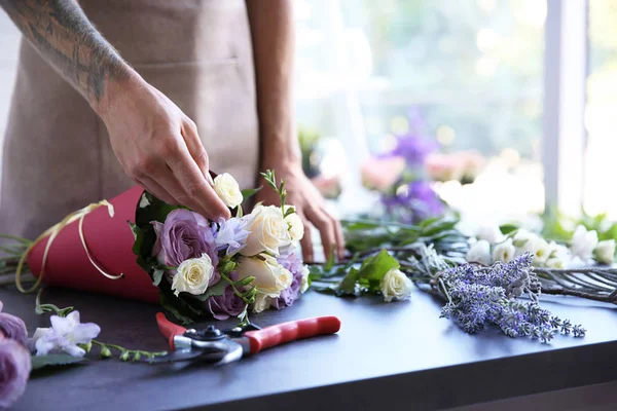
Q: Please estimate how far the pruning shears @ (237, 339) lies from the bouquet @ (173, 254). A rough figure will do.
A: 14 cm.
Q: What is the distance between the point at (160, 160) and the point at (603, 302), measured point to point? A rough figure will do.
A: 54 cm.
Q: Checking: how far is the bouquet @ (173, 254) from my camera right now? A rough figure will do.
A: 104 cm.
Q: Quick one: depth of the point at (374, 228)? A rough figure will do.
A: 153 cm.
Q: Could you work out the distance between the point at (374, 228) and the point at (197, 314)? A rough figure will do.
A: 50 cm.
